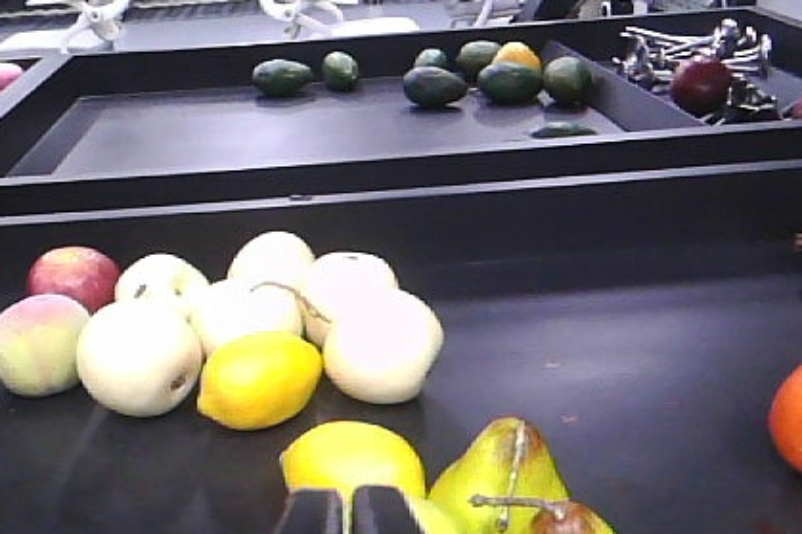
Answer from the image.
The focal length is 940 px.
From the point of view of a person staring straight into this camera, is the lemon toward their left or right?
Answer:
right
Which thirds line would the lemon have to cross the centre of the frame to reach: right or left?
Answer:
right
